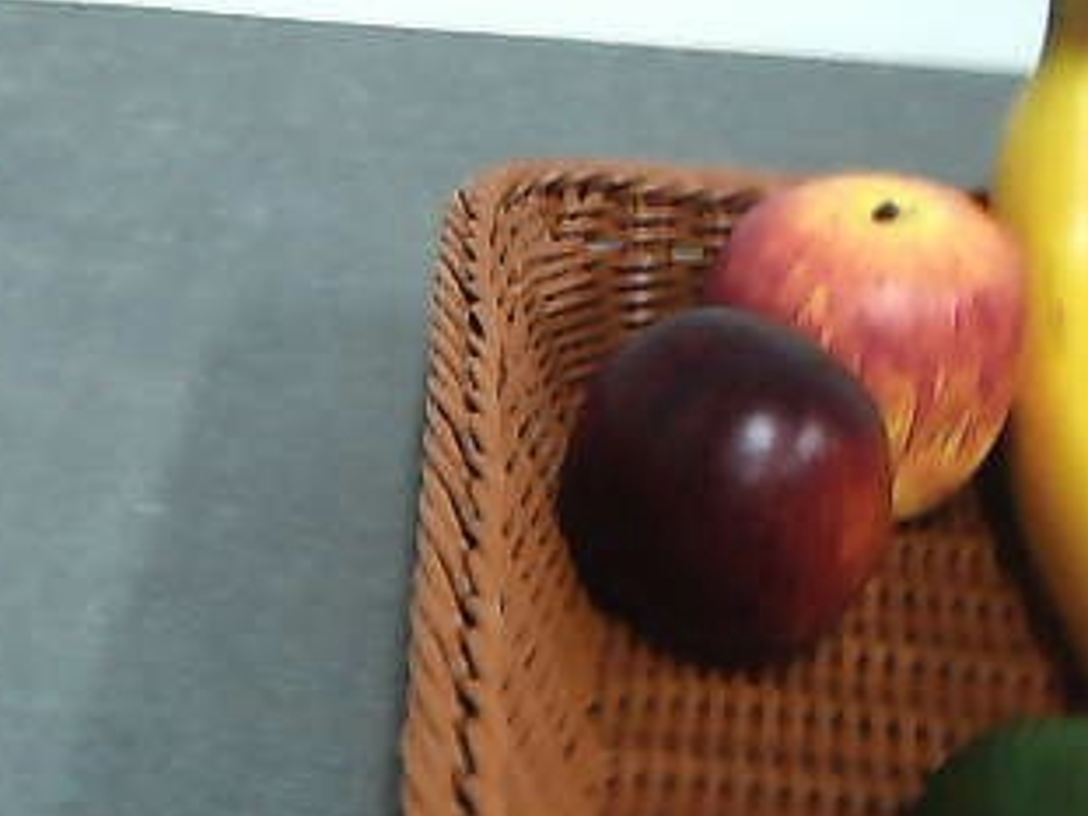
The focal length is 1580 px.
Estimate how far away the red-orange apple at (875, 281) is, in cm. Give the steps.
Real span ~ 7.0 cm
Edges: (795, 182), (998, 432)
Span in the image = sqrt((998 - 795)**2 + (432 - 182)**2) = 322 px
Depth = focal length * real span / span in the image = 1580 * 7.0 / 322 = 34.3 cm
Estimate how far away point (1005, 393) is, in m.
0.34
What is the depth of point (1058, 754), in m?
0.23
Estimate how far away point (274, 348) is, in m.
0.44
